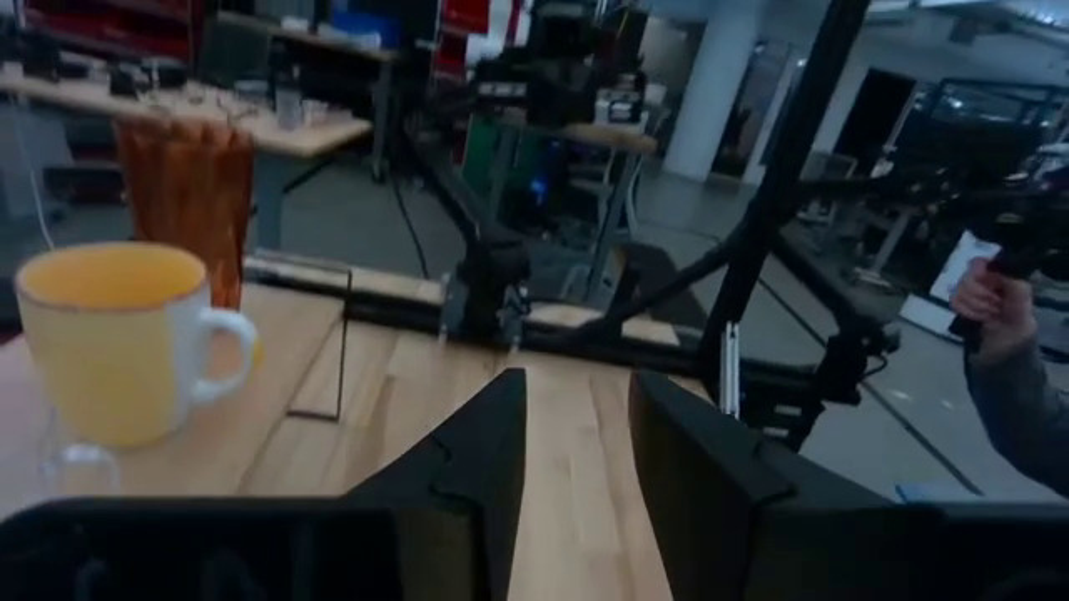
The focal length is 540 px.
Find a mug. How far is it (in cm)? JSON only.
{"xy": [121, 318], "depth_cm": 27.9}
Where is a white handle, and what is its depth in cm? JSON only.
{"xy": [217, 319], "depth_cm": 32.0}
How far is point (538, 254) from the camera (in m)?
2.96
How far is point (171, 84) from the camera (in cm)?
227.3
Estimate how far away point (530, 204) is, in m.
2.98
